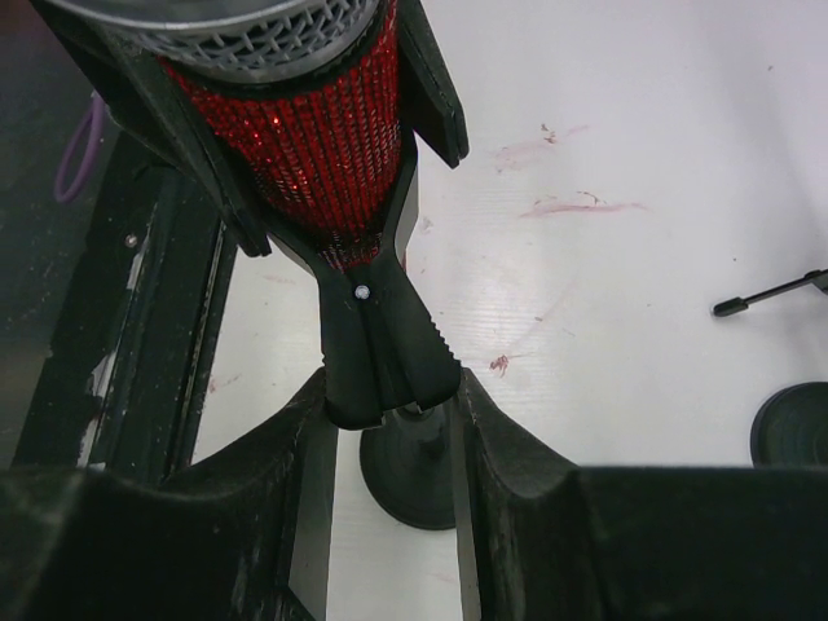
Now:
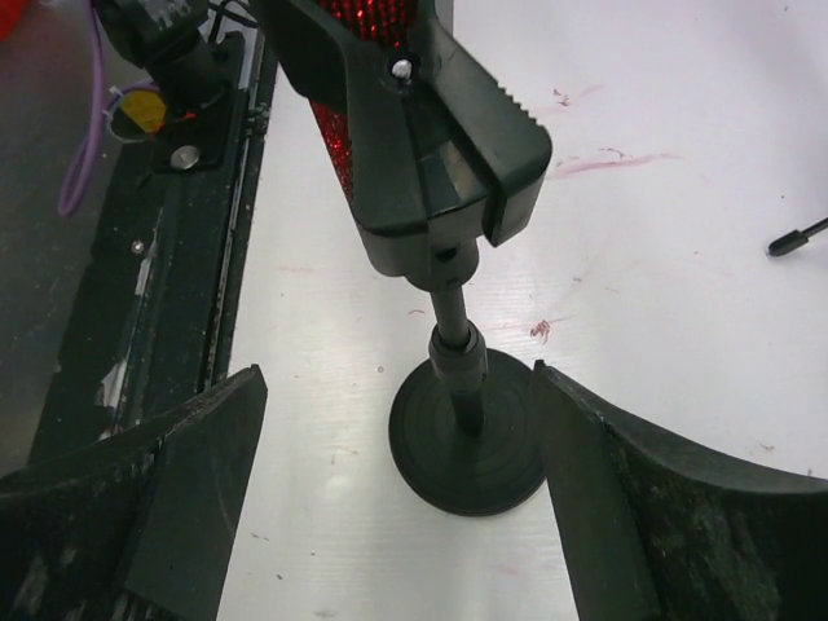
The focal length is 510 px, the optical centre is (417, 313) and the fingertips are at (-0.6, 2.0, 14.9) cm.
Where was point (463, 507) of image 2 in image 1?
[418, 523]
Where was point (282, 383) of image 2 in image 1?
[261, 389]
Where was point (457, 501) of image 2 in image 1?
[413, 516]
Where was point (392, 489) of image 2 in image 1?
[359, 500]
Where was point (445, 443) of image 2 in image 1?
[409, 465]
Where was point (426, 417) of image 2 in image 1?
[393, 441]
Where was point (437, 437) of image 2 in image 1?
[402, 460]
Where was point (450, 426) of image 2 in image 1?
[414, 451]
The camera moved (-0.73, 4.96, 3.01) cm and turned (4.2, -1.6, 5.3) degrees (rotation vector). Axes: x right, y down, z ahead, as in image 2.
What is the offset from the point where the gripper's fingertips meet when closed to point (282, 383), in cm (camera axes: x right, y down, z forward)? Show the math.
Same point in image 1: (261, 389)
Lens distortion: small
With the camera's turn undone = (261, 389) rotated by (-4.2, 1.6, -5.3) degrees = (284, 441)
Parallax in y = 441 − 383 = 58 px
Pixels from centre = 441 − 313 = 128 px
Depth = (focal length × move down − pixels from centre × move ahead) ÷ parallax = (510 × 4.96 − 128 × 3.01) ÷ 58 = (2529.6 − 385.28) ÷ 58 = 2144.32 ÷ 58 = 37.0 cm
Right of the camera = (x − centre x) × depth ÷ focal length = (282 − 417) × 37.0 ÷ 510 = -9.8 cm
Down from the camera = (y − centre y) × depth ÷ focal length = (383 − 313) × 37.0 ÷ 510 = 5.1 cm
From the fingertips = (right, down, depth) − fingertips = (-9.8, 5.1, 37.0) − (-0.6, 2.0, 14.9) = (-9.2, 3.1, 22.1) cm
Would the fingertips close on that exact spot? no
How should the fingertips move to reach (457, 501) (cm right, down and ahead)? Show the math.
Same point in image 1: (413, 516)
Lens distortion: small
With the camera's turn undone = (413, 516) rotated by (-4.2, 1.6, -5.3) degrees = (449, 560)
Parallax in y = 560 − 501 = 59 px
Pixels from centre = 560 − 313 = 247 px
Depth = (focal length × move down − pixels from centre × move ahead) ÷ parallax = (510 × 4.96 − 247 × 3.01) ÷ 59 = (2529.6 − 743.47) ÷ 59 = 1786.13 ÷ 59 = 30.3 cm
Right of the camera = (x − centre x) × depth ÷ focal length = (457 − 417) × 30.3 ÷ 510 = 2.4 cm
Down from the camera = (y − centre y) × depth ÷ focal length = (501 − 313) × 30.3 ÷ 510 = 11.2 cm
From the fingertips = (right, down, depth) − fingertips = (2.4, 11.2, 30.3) − (-0.6, 2.0, 14.9) = (3.0, 9.2, 15.4) cm
Would the fingertips close on that exact spot? no
